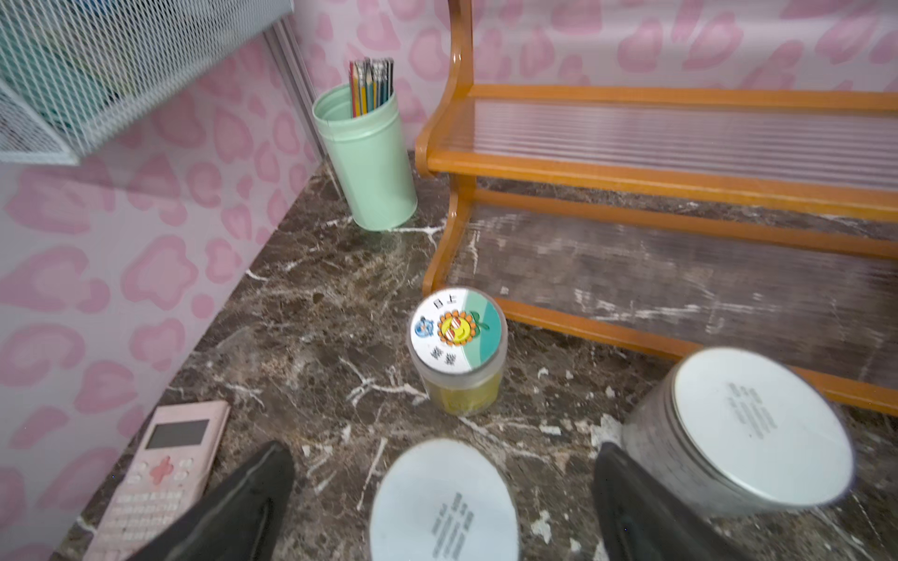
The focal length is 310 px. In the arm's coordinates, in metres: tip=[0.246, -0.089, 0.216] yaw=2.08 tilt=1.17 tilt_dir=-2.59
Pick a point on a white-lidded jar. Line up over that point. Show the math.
White-lidded jar: pixel (443, 505)
Spot straight below the gripper: (457, 502)
Error right in the image ≈ -0.007 m
Error up in the image ≈ -0.001 m
Image right, in the arm's axes = (cos(yaw), sin(yaw)) = (cos(2.08), sin(2.08)) = (-0.487, 0.873)
Image up, in the arm's axes = (-sin(yaw), cos(yaw)) = (-0.873, -0.487)
Move = error right · image right + error up · image up = -0.007 · (-0.487, 0.873) + (-0.001) · (-0.873, -0.487) = (0.004, -0.006) m
Target = tip + move = (0.246, -0.089) + (0.004, -0.006) = (0.250, -0.095) m
Length of the move = √(0.004² + (-0.006)²) = 0.007 m
Lined up before the move (within 0.02 m)? 0.007 < 0.02, so yes
